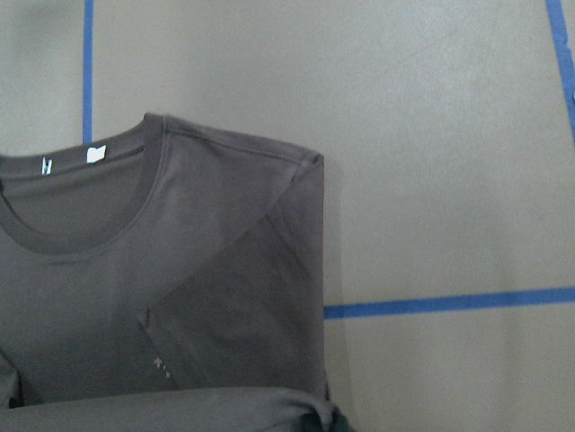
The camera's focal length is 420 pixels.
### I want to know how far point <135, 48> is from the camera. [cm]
38.9 centimetres

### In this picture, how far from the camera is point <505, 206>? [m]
0.293 metres

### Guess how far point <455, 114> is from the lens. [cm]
31.1 centimetres

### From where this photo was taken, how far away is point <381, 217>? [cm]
31.2 centimetres

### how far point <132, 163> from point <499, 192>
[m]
0.299 metres

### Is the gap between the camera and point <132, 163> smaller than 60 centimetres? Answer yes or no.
Yes

